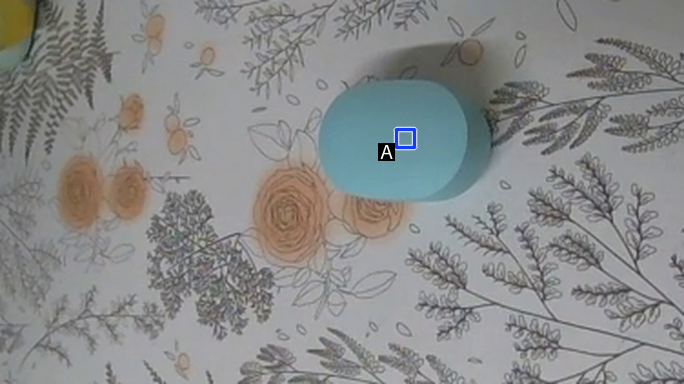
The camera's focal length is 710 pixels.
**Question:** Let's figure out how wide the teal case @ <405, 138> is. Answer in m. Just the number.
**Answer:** 0.040

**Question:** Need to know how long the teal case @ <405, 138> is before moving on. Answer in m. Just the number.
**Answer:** 0.061

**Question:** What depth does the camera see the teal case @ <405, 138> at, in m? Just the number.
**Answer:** 0.233

